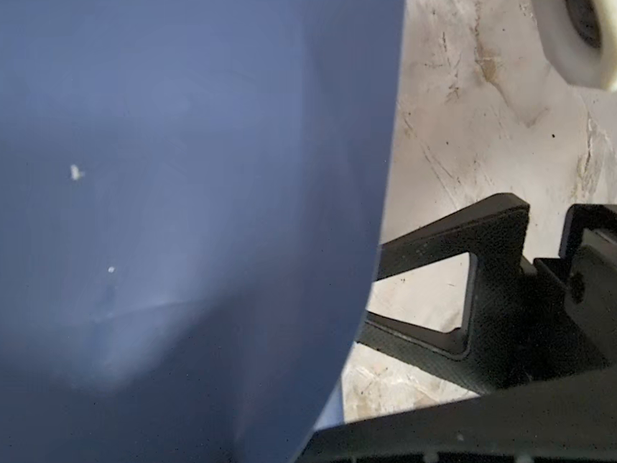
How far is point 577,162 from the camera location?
37.1 centimetres

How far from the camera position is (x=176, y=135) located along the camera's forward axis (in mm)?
72

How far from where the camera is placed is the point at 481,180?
292 millimetres

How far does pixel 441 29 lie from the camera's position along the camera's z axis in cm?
26.5

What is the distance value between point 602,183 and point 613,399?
1.173ft

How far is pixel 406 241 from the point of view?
157mm

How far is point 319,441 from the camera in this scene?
0.100m

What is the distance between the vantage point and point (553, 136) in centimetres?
34.6

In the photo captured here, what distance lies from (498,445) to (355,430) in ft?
0.084

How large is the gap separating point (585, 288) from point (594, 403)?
0.053 metres

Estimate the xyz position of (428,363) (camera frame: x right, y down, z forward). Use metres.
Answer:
(0.041, 0.044, 0.180)

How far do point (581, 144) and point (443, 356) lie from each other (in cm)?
26.4

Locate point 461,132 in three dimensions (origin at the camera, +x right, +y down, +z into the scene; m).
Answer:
(0.081, -0.050, 0.278)

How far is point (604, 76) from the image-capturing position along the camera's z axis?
10.5cm

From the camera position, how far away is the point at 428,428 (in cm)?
9.4

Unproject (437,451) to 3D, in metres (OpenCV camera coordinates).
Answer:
(0.023, 0.038, 0.093)
